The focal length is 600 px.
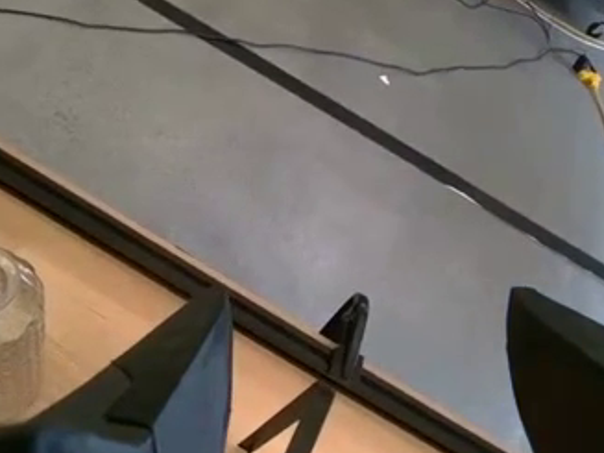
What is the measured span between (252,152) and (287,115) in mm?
207

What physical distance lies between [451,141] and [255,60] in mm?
725

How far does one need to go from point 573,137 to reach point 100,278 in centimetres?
231.0

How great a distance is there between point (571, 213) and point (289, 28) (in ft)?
3.911

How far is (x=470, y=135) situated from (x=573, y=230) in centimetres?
48.7

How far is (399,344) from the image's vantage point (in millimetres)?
1545

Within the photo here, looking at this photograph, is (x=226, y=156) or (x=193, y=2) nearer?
(x=226, y=156)

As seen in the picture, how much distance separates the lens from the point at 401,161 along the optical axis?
1.918 meters

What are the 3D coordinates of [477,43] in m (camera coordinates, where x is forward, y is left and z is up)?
(2.470, -0.732, 0.762)

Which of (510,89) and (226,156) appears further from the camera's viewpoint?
(510,89)

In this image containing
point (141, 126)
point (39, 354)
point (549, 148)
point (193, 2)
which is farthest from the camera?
point (549, 148)

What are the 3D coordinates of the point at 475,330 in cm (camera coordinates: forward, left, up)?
(166.1, -48.7, -28.9)

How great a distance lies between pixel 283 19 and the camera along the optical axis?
2092 millimetres

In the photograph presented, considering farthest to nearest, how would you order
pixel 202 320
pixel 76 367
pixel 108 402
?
pixel 76 367 → pixel 202 320 → pixel 108 402

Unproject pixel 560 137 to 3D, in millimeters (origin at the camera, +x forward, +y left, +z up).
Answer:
(2334, -1023, 351)

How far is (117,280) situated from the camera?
0.464m

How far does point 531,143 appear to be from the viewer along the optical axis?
88.12 inches

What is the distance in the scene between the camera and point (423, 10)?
96.90 inches

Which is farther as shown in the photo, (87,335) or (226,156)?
(226,156)

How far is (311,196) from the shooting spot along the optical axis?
1705 millimetres

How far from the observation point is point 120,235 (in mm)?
477

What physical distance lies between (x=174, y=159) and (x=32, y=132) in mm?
352

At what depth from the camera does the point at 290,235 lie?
160.6cm
